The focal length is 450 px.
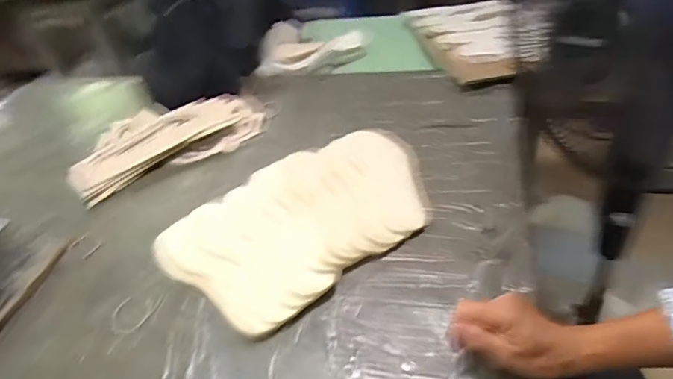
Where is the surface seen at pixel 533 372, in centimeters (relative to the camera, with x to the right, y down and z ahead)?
(17.6, 16.4, 39.8)

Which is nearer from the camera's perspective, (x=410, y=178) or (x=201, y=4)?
(x=410, y=178)

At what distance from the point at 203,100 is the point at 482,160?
53.4 centimetres

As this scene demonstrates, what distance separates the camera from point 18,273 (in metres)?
0.623

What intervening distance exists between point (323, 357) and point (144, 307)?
252 millimetres

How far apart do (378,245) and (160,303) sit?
0.942ft

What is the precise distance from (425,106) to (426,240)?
0.317 metres

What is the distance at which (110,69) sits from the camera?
244.1 cm

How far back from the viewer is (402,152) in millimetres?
709

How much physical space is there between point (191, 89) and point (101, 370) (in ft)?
2.087

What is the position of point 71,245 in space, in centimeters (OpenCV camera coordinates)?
(-39.4, 8.2, 66.0)

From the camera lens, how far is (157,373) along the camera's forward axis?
19.58 inches

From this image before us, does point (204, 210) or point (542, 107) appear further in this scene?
point (542, 107)

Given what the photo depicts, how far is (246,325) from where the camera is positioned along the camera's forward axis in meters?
0.507

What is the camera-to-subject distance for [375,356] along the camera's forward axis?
0.462 m

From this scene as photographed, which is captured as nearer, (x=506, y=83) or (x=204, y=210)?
(x=204, y=210)

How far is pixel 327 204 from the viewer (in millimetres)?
632

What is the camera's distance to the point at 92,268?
2.059ft

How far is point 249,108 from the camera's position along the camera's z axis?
878 millimetres

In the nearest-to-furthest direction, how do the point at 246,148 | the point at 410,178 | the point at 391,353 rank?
1. the point at 391,353
2. the point at 410,178
3. the point at 246,148

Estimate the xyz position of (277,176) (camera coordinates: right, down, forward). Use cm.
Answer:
(-9.1, -2.0, 69.4)

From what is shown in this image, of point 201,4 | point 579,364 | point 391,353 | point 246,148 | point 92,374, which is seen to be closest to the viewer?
point 579,364

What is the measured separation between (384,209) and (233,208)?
22.6 centimetres
